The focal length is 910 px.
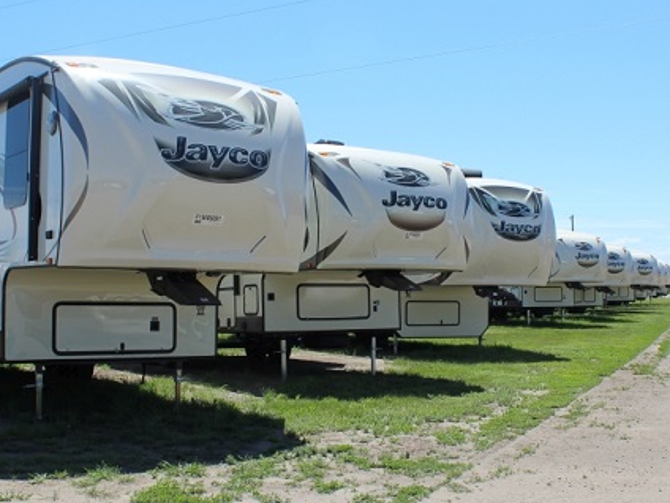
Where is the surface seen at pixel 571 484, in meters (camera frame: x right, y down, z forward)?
(1.77, 1.74, 6.76)

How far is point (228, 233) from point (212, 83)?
4.53ft

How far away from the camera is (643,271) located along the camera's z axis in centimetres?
4502

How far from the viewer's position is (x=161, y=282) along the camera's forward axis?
8633mm

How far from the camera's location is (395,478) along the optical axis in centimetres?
696

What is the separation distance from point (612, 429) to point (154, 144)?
5.32m

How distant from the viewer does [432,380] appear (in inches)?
524

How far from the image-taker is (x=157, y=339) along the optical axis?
902cm

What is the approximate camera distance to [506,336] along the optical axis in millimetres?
23487

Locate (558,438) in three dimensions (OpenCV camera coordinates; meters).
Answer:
(2.15, 1.80, 8.68)

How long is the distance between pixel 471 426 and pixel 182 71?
456 centimetres

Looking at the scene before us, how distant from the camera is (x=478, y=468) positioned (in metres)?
7.32

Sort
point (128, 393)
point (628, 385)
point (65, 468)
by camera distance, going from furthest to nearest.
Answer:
point (628, 385) > point (128, 393) > point (65, 468)

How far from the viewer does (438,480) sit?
6.89 metres

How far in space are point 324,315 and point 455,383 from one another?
2135 mm

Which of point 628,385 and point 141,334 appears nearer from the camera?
point 141,334

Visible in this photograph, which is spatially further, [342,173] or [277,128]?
[342,173]

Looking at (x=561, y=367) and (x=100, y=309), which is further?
(x=561, y=367)

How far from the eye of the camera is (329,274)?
13328 millimetres

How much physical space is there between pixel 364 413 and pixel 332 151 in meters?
4.45

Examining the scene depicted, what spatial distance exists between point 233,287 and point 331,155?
2.45m

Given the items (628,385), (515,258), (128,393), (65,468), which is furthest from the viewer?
(515,258)

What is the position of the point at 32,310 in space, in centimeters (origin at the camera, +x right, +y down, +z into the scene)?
(-277, 54, 834)
